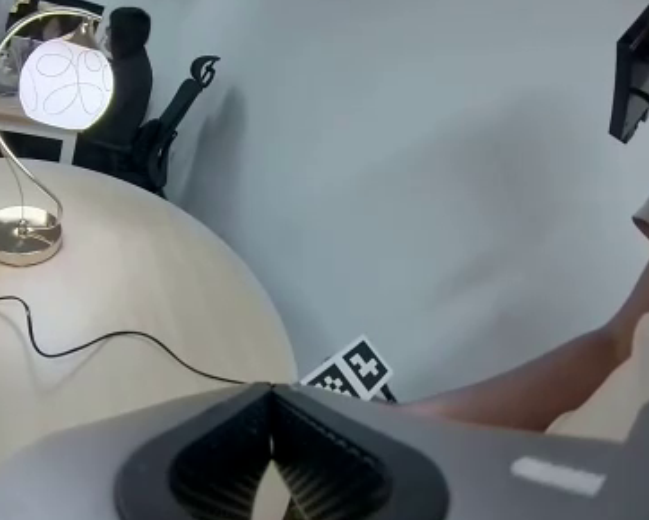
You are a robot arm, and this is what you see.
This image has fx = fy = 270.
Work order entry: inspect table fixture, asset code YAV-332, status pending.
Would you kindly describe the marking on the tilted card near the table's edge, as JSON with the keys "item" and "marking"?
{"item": "tilted card", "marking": "black and white square marker patterns"}
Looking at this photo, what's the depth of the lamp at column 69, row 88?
Roughly 0.199 metres
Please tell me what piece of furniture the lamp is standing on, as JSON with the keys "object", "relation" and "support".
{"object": "lamp", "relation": "on", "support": "round table"}
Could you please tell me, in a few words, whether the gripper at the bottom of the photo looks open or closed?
Closed or nearly closed
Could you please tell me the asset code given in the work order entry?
The asset code in the work order entry is YAV-332.
